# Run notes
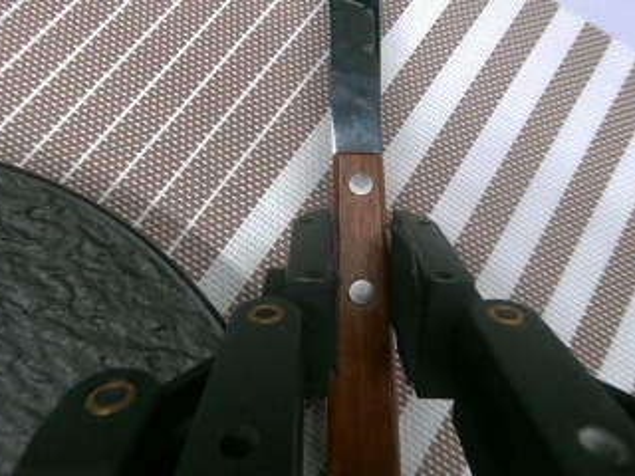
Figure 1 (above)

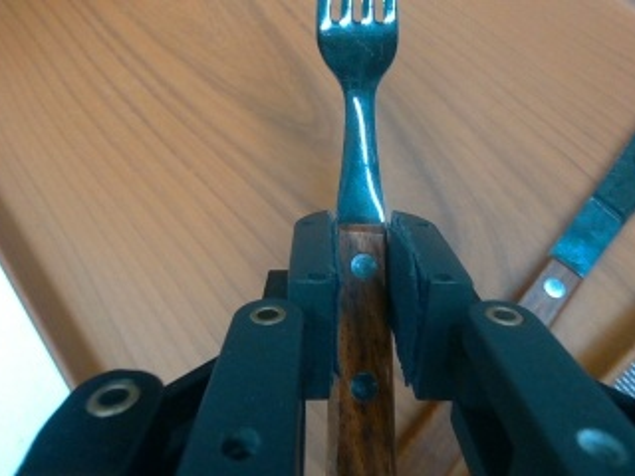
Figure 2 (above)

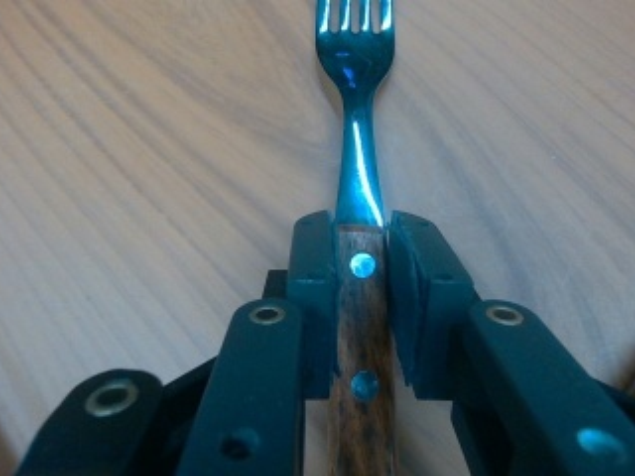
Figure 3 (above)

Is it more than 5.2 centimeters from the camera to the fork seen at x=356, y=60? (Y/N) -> Y
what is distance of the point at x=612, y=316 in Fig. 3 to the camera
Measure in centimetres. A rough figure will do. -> 11 centimeters
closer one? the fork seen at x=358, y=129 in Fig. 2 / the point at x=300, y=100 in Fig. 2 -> the fork seen at x=358, y=129 in Fig. 2
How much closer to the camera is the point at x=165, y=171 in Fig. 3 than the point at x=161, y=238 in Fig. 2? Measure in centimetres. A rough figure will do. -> 3 centimeters
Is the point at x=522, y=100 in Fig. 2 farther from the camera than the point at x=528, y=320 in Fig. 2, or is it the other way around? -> the point at x=522, y=100 in Fig. 2
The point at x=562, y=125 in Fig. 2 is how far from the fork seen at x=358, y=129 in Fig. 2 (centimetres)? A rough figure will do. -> 10 centimeters
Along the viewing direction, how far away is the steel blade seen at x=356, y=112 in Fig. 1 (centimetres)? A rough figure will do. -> 11 centimeters
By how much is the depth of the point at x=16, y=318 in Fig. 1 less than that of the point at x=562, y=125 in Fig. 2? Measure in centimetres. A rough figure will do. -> 6 centimeters
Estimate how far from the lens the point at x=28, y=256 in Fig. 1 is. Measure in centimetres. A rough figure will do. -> 10 centimeters
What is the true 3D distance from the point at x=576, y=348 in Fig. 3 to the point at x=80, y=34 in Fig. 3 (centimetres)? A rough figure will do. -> 17 centimeters
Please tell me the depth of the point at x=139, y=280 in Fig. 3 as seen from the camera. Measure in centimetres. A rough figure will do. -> 12 centimeters
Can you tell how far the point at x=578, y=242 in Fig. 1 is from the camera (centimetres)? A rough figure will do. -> 13 centimeters
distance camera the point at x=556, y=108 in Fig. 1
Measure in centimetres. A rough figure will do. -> 14 centimeters
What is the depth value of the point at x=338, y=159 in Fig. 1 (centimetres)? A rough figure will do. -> 11 centimeters
